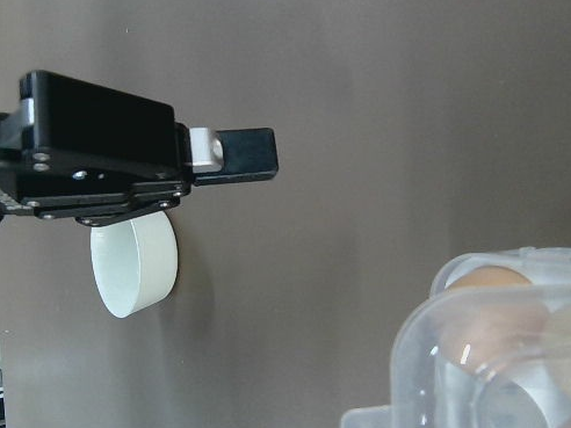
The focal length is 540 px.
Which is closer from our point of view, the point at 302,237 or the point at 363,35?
the point at 363,35

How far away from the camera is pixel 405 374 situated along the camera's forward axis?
0.805 feet

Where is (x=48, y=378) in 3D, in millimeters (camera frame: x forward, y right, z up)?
(903, -410, -285)

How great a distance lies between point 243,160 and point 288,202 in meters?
0.15

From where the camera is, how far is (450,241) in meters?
0.28

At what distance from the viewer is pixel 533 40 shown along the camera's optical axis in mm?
238

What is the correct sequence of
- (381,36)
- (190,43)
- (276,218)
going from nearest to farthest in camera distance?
(381,36), (276,218), (190,43)

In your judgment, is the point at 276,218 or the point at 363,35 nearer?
the point at 363,35

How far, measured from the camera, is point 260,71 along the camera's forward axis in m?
0.39

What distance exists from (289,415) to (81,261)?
44.1 centimetres

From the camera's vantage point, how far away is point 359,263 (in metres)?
0.33

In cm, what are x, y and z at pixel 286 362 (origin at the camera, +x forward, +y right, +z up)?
(38.5, 0.0, -10.7)

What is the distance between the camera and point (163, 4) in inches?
19.38

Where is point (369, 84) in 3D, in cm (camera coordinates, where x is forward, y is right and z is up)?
(31.0, 4.8, 7.4)

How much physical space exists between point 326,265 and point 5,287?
3.311ft

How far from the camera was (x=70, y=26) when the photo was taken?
27.13 inches

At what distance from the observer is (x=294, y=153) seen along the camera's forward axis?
1.192 ft

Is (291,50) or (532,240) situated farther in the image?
(291,50)

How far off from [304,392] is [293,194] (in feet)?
0.45

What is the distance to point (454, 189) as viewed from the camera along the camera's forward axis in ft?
0.89

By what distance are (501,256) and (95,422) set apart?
25.63 inches

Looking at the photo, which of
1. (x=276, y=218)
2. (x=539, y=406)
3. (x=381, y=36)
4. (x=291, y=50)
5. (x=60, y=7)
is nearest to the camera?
(x=539, y=406)

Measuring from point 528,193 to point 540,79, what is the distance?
49 millimetres
